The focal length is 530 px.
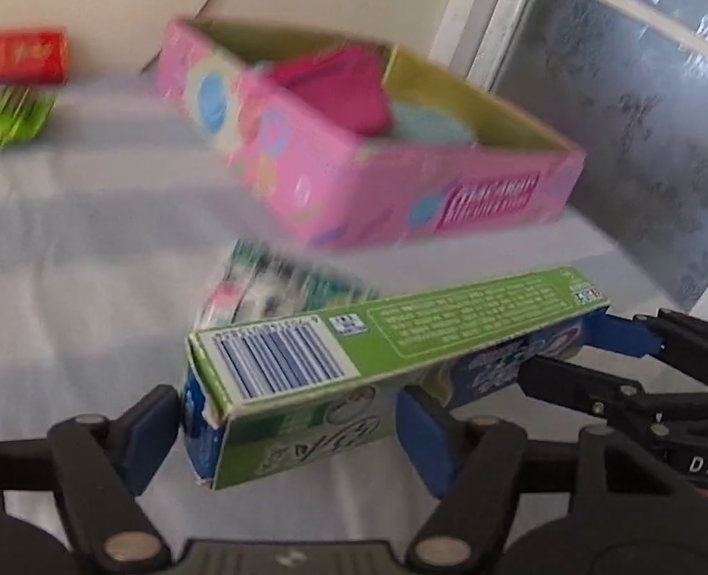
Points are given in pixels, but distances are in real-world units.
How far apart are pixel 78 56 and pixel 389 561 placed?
0.510 meters

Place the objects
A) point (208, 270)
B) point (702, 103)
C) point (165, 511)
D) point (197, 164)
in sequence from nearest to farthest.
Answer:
1. point (165, 511)
2. point (208, 270)
3. point (197, 164)
4. point (702, 103)

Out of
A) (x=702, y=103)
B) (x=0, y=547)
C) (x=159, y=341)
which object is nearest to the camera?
(x=0, y=547)

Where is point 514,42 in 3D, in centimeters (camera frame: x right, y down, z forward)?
(23.3, -33.6, 65.4)

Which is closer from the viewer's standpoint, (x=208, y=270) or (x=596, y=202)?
(x=208, y=270)

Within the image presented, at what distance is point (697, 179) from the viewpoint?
0.507m

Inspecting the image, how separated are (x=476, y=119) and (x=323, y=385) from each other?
482 mm

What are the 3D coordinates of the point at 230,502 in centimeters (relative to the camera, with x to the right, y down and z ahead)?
(-4.1, 7.4, 16.6)

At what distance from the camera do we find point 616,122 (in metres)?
0.573

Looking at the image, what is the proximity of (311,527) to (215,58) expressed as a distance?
1.030 ft

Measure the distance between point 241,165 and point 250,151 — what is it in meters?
0.015

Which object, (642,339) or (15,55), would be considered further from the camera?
(15,55)

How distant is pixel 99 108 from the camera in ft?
1.206

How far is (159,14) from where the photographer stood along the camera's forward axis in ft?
1.445

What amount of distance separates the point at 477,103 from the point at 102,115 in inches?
14.76

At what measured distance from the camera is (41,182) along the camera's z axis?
264 millimetres

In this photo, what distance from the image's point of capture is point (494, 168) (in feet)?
1.145

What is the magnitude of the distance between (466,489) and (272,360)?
0.060 m

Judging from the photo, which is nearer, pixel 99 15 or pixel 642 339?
pixel 642 339

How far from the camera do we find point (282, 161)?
0.298 meters

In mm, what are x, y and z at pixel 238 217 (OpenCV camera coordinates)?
(-67, -41, 300)

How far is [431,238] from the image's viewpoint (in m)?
0.361

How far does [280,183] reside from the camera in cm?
30.2
